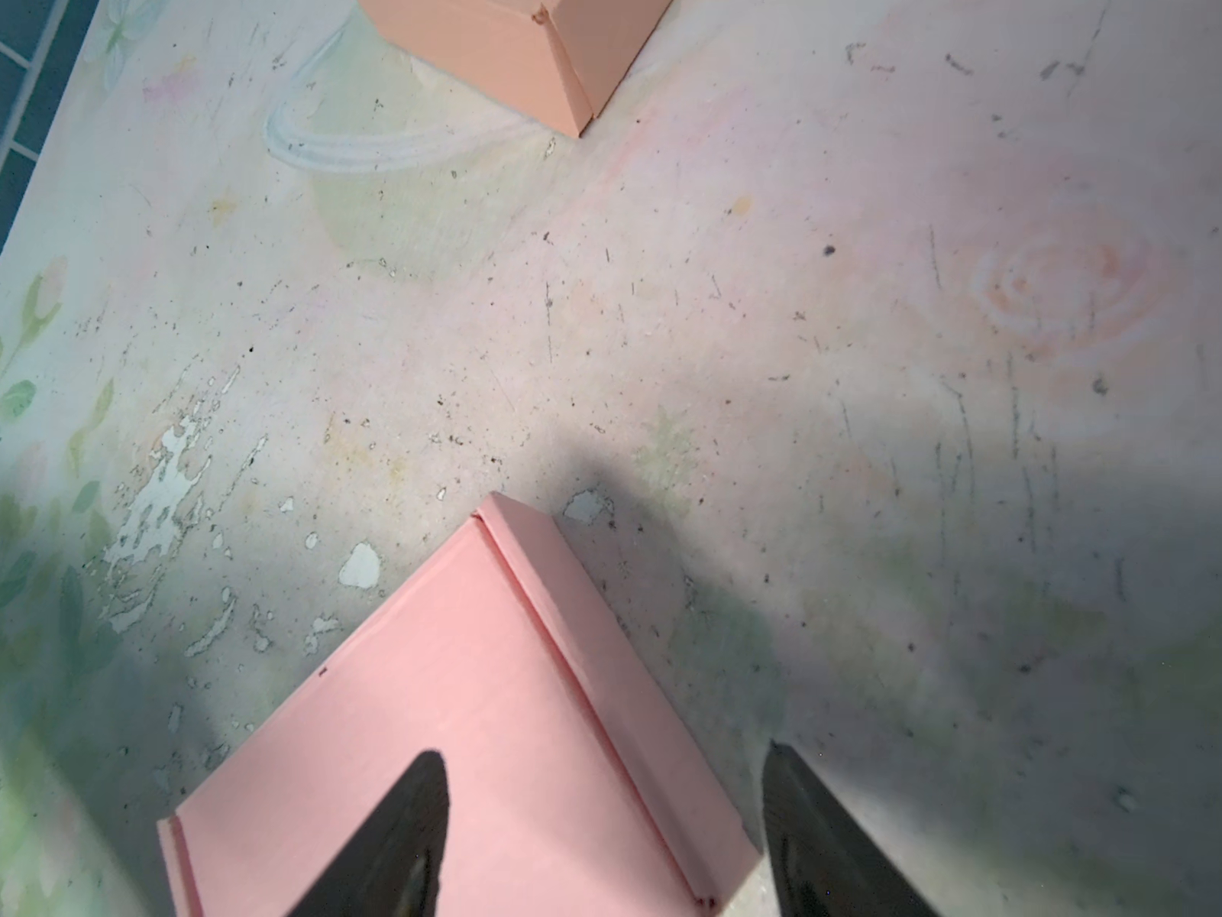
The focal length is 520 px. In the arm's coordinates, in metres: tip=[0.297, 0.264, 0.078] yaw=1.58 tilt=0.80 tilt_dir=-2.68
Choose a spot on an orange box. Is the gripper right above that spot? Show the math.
Orange box: pixel (545, 55)
Going straight down, the gripper lands at: (639, 742)
Error right in the image ≈ -0.026 m
Error up in the image ≈ 0.197 m
Image right, in the arm's axes = (cos(yaw), sin(yaw)) = (cos(1.58), sin(1.58)) = (-0.009, 1.000)
Image up, in the arm's axes = (-sin(yaw), cos(yaw)) = (-1.000, -0.009)
Move = error right × image right + error up × image up = -0.026 × (-0.009, 1.000) + 0.197 × (-1.000, -0.009) = (-0.197, -0.028) m
Goal = tip + move = (0.297, 0.264) + (-0.197, -0.028) = (0.100, 0.236) m
Distance to move = √((-0.197)² + (-0.028)²) = 0.199 m
Lined up (within 0.02 m)? 0.199 ≥ 0.02, so no
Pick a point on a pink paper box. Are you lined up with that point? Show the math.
Pink paper box: pixel (494, 670)
Going straight down, the gripper lands at: (639, 742)
Error right in the image ≈ -0.036 m
Error up in the image ≈ 0.014 m
Image right, in the arm's axes = (cos(yaw), sin(yaw)) = (cos(1.58), sin(1.58)) = (-0.009, 1.000)
Image up, in the arm's axes = (-sin(yaw), cos(yaw)) = (-1.000, -0.009)
Move = error right × image right + error up × image up = -0.036 × (-0.009, 1.000) + 0.014 × (-1.000, -0.009) = (-0.014, -0.036) m
Goal = tip + move = (0.297, 0.264) + (-0.014, -0.036) = (0.283, 0.228) m
Distance to move = √((-0.014)² + (-0.036)²) = 0.039 m
Lined up (within 0.02 m)? 0.039 ≥ 0.02, so no
